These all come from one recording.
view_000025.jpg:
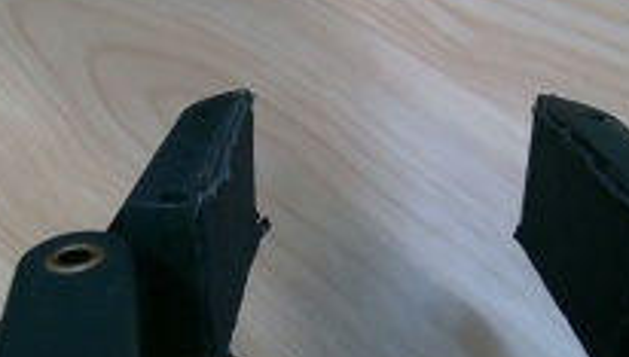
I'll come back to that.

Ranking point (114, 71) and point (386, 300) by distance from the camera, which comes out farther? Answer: point (114, 71)
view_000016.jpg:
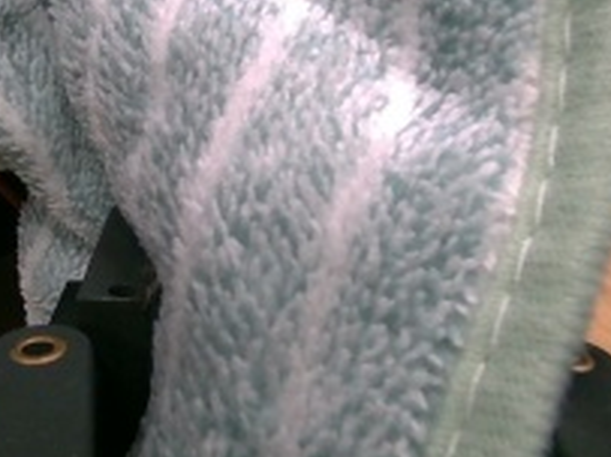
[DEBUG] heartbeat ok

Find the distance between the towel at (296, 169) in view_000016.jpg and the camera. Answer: about 2.6 inches
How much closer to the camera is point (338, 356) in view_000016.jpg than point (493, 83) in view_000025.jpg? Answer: 3.5 inches
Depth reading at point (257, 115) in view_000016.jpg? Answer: about 2.7 inches
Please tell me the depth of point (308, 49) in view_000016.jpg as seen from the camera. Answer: about 2.7 inches
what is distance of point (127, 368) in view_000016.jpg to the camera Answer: about 3.2 inches
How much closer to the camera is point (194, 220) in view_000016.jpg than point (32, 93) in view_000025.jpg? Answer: 3.3 inches
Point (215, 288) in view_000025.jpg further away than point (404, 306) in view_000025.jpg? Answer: no
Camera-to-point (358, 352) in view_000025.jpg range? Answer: about 4.8 inches
